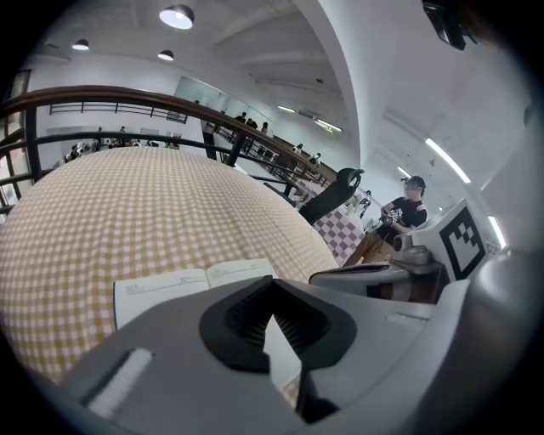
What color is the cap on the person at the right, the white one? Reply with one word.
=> Black
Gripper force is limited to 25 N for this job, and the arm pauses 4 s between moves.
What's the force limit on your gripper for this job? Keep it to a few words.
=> 25 N
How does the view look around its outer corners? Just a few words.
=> Dark, with rounded fisheye edges
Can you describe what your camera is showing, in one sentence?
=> A fisheye view past my gripper shows an open book on a yellow-and-white checkered cloth, with a railing behind it and a person in a dark cap and shirt off to the right.
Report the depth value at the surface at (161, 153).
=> The camera is 408 mm from the surface at (161, 153).
